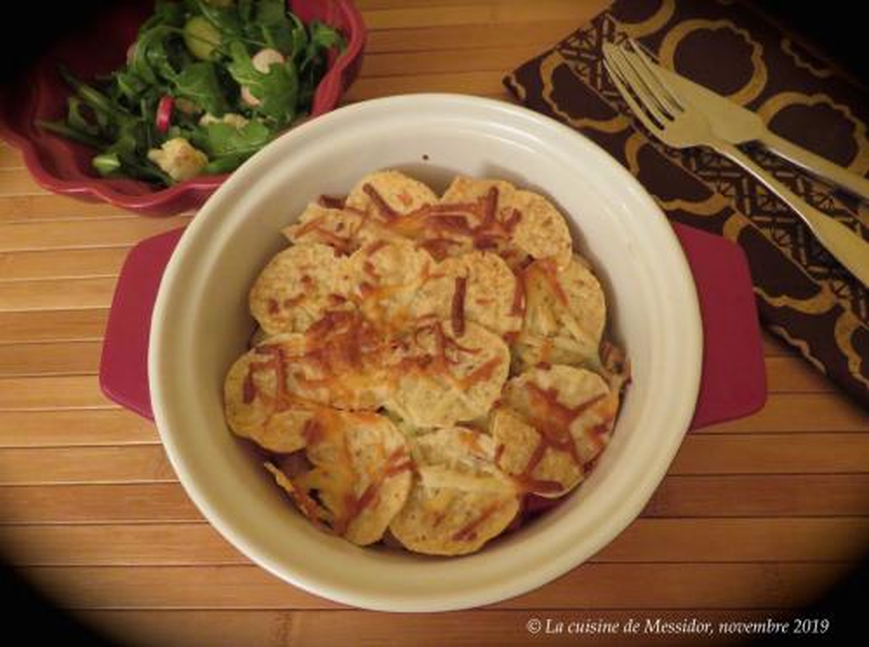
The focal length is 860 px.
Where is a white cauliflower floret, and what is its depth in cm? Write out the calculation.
Pixel: (178, 159)
Endpoints: (148, 152), (207, 162)
Size in pixels = √((207 - 148)² + (162 - 152)²) = 60 px
True size ≈ 2.7 cm
Distance = focal length × true size / size in pixels = 860 × 2.7 / 60 = 38.7 cm
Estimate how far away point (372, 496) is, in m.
0.30
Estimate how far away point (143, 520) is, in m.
0.35
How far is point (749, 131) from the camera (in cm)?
39.7
